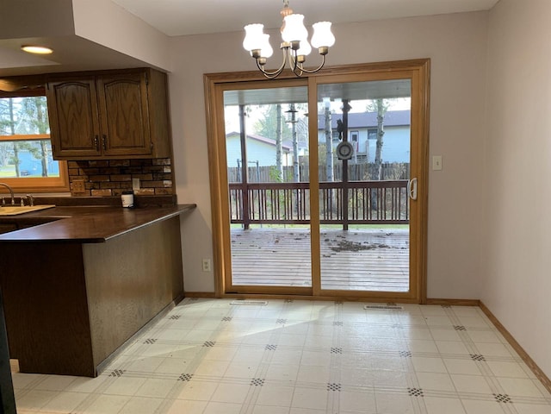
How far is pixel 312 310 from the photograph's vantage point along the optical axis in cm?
340

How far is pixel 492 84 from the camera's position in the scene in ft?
9.87

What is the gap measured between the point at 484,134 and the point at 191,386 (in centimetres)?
280

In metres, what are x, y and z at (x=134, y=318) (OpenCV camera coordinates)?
(-1.03, 0.81, 2.95)

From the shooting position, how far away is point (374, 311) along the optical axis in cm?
334

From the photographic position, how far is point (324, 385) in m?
2.30

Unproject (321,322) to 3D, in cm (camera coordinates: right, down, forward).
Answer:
(36, 90, 316)

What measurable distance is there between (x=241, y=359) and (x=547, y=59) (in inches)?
98.8

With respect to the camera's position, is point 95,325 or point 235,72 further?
point 235,72

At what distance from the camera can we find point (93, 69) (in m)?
3.22

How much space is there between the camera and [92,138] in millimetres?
3348

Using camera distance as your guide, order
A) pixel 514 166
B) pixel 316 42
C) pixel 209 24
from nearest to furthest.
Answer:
pixel 316 42, pixel 514 166, pixel 209 24

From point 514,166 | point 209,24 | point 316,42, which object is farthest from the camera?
point 209,24

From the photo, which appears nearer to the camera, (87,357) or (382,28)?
(87,357)

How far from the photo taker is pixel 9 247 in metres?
2.46

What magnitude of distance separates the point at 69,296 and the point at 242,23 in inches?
92.2

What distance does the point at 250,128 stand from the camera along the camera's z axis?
3.62 m

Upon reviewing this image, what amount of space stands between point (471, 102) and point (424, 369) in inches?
80.4

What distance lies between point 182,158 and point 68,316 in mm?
1665

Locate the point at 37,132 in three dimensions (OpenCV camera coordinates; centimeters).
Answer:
(-230, -72, 391)

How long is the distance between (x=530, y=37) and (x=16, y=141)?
4.36m

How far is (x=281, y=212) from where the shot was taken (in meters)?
3.72

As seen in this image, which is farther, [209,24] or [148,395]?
[209,24]
